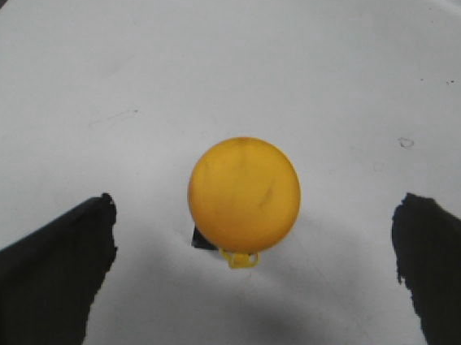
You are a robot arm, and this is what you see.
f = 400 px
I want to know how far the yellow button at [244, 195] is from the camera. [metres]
~0.132 m
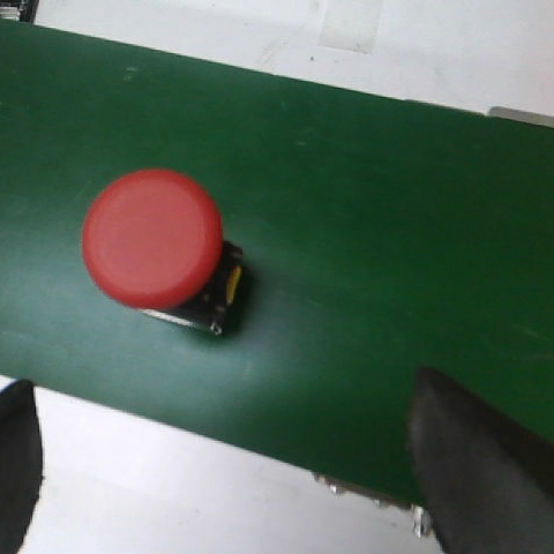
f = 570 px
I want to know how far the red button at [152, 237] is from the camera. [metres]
~0.156 m
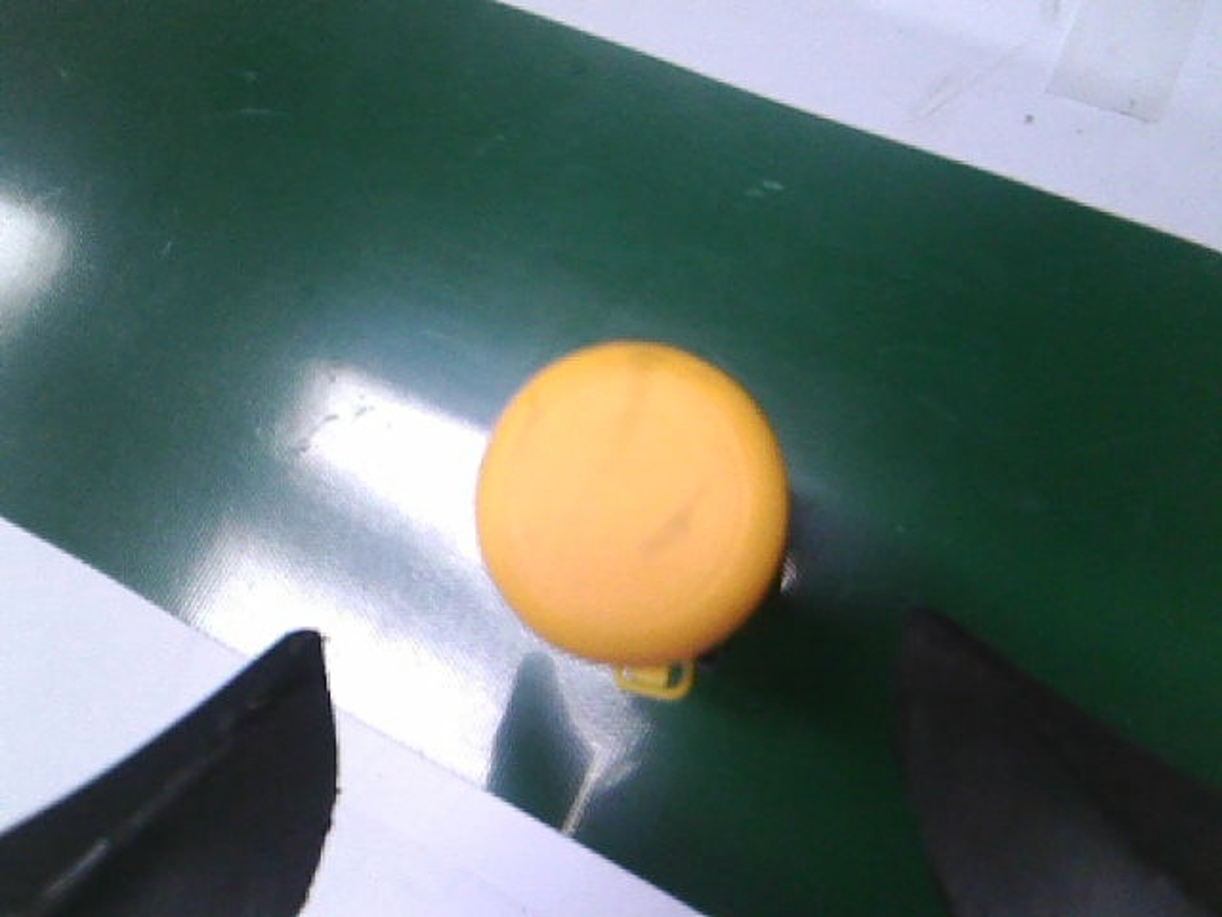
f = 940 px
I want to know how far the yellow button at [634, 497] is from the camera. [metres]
~0.100 m
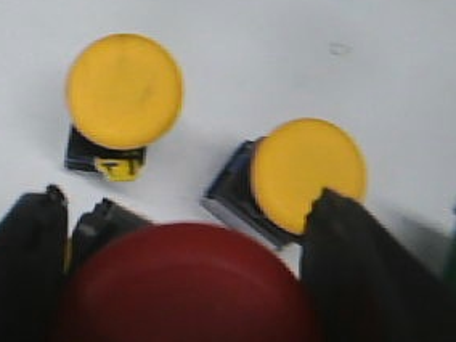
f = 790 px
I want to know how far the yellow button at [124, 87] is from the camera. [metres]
~0.243 m
